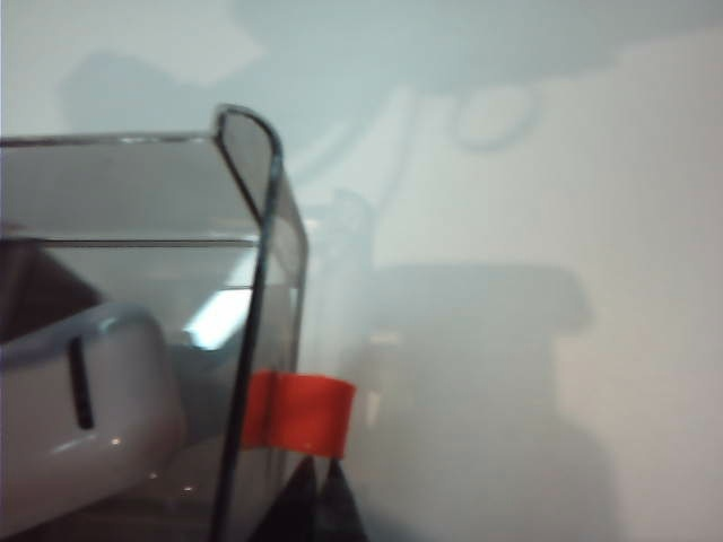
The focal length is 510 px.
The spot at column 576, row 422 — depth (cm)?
16.5

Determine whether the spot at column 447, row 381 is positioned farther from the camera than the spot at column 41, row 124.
No.

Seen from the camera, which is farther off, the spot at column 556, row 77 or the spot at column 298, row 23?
spot at column 298, row 23

